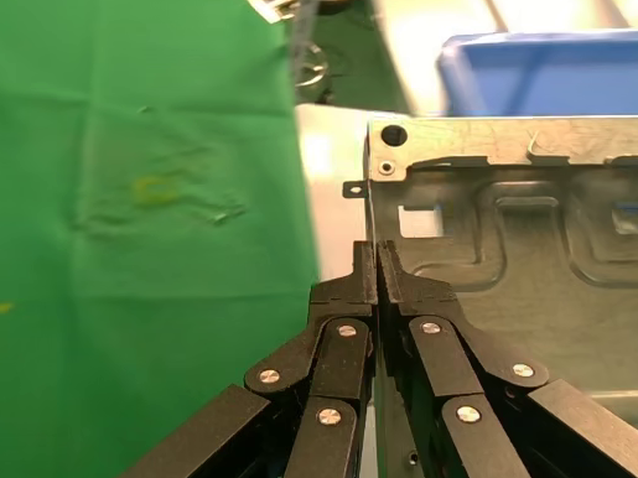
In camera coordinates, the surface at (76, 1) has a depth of seventy-eight centimetres.
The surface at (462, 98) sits thirty centimetres from the camera.
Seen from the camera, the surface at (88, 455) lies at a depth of forty-eight centimetres.
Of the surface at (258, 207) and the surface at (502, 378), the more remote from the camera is the surface at (258, 207).
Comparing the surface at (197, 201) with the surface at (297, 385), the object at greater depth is the surface at (197, 201).
